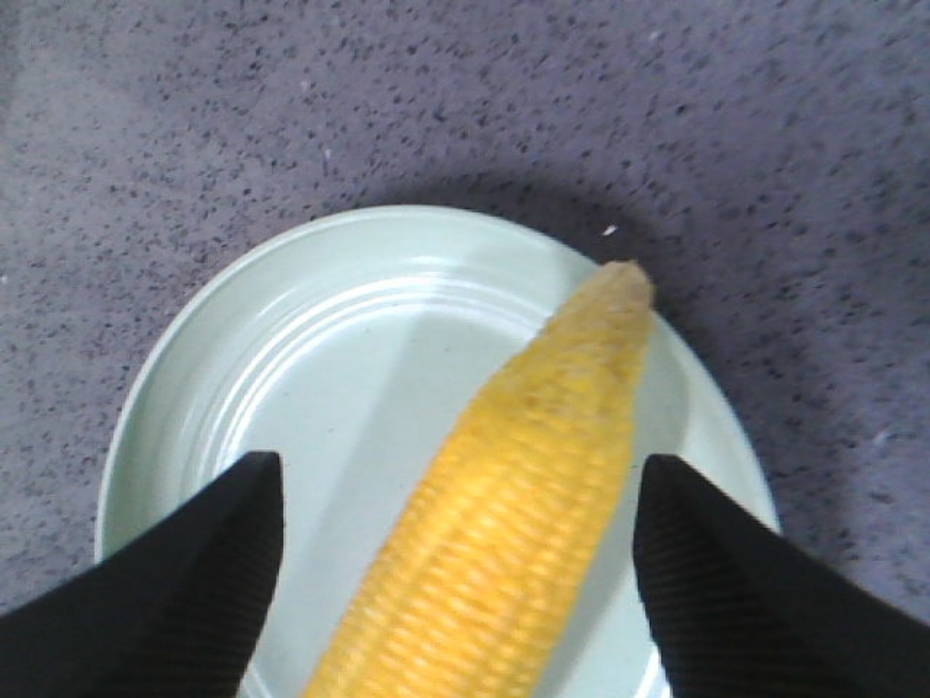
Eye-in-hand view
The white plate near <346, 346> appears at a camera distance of 213 millimeters.
